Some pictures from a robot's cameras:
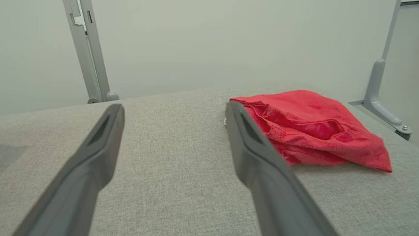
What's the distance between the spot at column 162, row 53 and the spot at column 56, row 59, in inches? About 12.9in
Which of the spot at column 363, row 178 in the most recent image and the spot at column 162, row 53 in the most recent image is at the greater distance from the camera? The spot at column 162, row 53 in the most recent image
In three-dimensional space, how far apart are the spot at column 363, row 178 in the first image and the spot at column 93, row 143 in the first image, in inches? About 12.6in
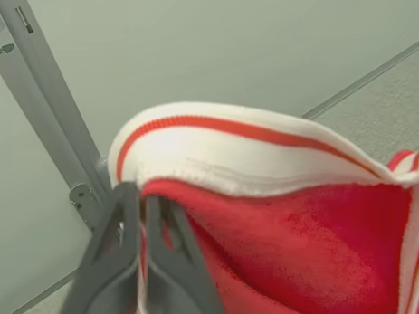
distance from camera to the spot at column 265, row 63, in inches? About 31.5in
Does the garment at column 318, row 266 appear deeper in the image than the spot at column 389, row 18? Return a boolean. False
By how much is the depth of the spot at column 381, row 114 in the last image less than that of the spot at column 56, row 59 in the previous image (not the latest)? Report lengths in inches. 8.4in
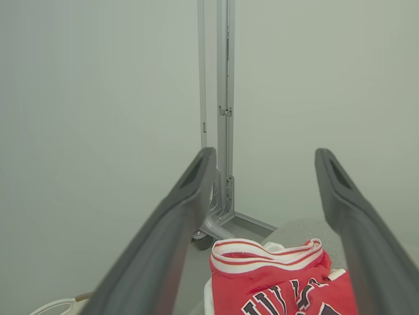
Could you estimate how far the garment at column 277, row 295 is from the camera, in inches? About 9.6in
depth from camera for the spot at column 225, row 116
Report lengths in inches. About 37.3in
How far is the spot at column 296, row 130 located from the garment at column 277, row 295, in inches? About 24.4in
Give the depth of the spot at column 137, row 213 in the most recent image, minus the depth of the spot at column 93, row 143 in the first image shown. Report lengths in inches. 27.0in
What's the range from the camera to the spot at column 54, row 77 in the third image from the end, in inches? About 28.4in
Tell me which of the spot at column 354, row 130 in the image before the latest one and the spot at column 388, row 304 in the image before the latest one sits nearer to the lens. The spot at column 388, row 304 in the image before the latest one
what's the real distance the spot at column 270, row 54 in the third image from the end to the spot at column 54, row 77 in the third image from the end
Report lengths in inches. About 27.8in
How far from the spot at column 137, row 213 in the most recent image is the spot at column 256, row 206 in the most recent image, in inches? About 17.5in
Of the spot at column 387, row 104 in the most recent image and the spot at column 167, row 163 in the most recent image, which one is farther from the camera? The spot at column 167, row 163 in the most recent image
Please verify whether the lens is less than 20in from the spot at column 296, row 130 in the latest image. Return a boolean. False
